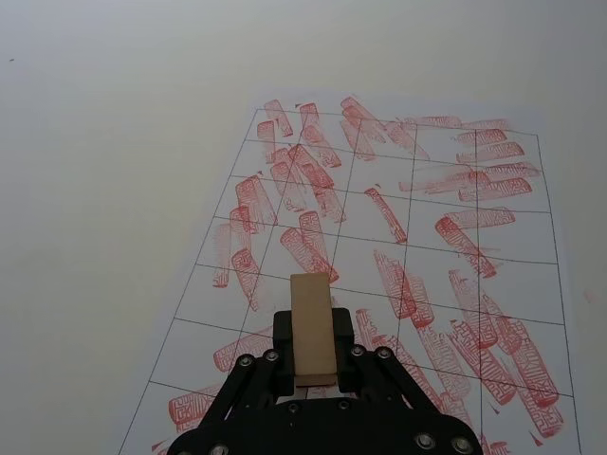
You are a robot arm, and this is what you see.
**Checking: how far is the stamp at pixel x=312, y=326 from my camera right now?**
Approx. 162 mm

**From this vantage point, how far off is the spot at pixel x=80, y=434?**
Approx. 163 mm

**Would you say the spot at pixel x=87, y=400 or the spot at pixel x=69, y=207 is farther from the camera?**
The spot at pixel x=69, y=207

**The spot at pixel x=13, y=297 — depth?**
Approx. 203 mm

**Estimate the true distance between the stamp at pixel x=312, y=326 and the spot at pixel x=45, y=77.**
Approx. 287 mm

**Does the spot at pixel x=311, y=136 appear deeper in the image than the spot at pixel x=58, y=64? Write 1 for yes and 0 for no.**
0

